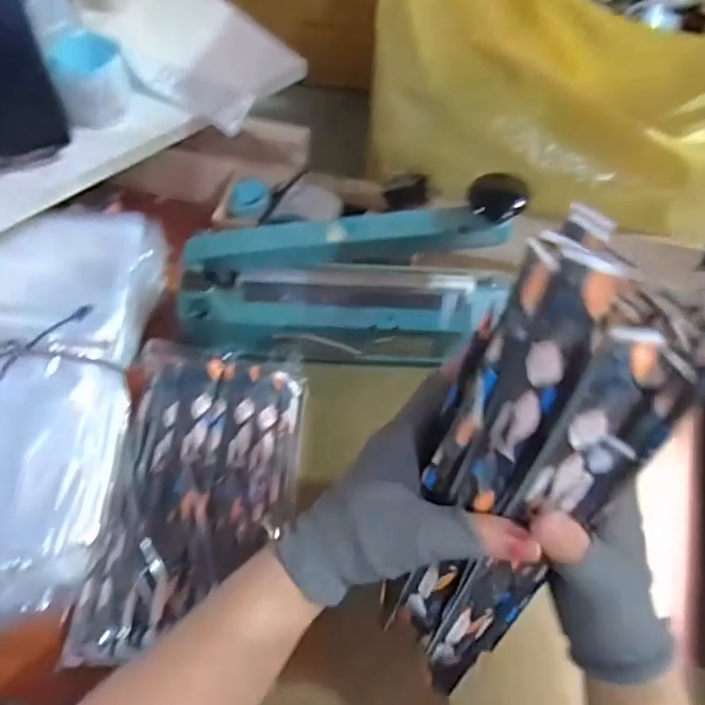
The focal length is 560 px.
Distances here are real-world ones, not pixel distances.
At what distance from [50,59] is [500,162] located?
420mm

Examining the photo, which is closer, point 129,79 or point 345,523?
point 345,523

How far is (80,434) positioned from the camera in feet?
1.503

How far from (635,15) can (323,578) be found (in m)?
0.508

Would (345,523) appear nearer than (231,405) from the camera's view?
Yes

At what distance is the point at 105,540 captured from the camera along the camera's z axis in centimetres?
44.9

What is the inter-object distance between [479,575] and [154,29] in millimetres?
681

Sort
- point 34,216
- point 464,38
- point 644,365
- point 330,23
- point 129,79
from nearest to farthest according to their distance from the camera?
point 644,365
point 464,38
point 34,216
point 129,79
point 330,23

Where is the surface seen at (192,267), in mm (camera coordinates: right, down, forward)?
(-136, -72, 477)

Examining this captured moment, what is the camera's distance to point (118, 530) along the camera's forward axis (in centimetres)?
44.6

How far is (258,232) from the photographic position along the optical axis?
19.46 inches

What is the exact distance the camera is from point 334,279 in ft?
1.648

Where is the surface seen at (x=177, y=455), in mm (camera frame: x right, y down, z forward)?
(-145, 86, 469)

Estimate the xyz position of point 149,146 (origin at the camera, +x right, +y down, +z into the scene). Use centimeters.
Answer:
(-19.7, -20.0, 54.7)

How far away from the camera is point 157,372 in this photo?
0.510 m

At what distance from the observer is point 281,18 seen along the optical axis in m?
1.431

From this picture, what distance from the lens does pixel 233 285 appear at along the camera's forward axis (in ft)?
1.637

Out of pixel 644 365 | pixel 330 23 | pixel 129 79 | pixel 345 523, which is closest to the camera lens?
pixel 644 365

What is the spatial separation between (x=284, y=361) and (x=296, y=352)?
14 mm

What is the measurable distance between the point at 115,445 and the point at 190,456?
7.0 centimetres

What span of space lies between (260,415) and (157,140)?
0.287 meters

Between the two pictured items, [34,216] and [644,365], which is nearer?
[644,365]

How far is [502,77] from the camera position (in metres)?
0.467
